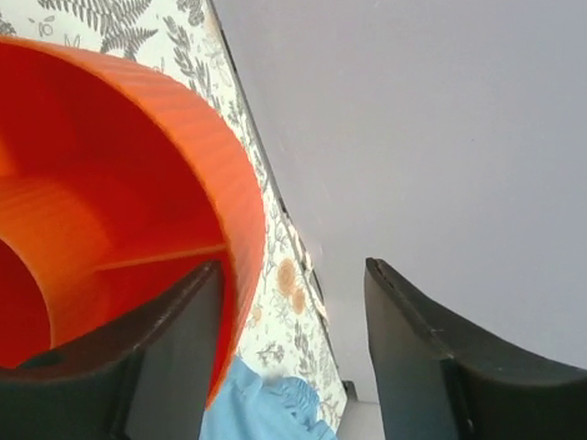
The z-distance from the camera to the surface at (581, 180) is 0.417 m.
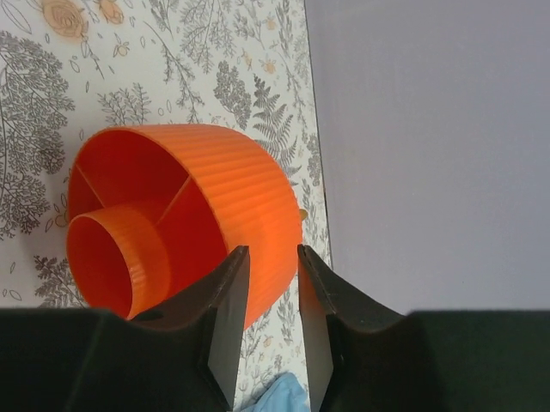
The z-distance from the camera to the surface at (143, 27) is 0.287 m.
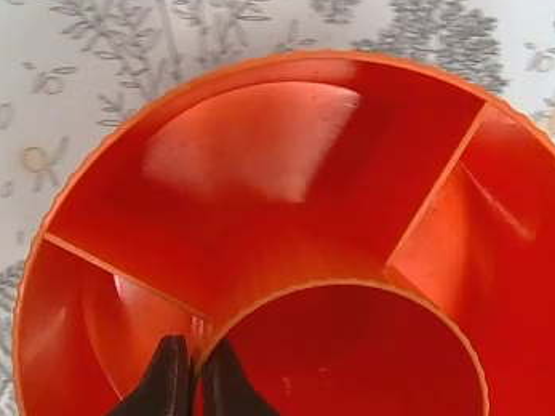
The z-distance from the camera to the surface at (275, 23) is 0.226 m.
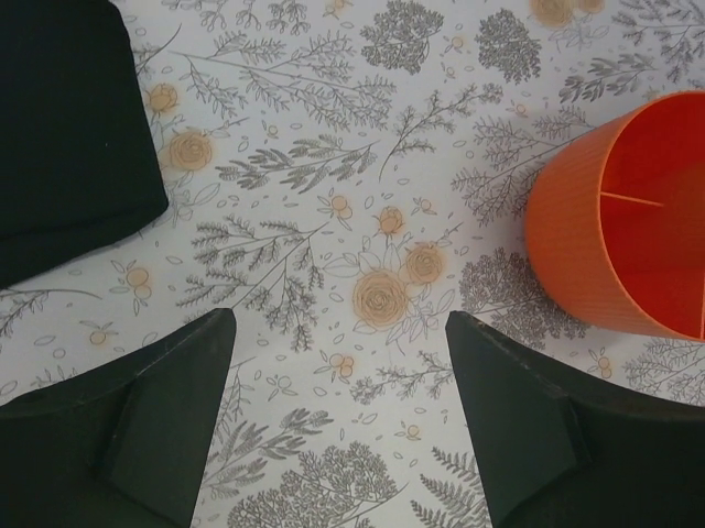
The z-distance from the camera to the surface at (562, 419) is 0.072 m.
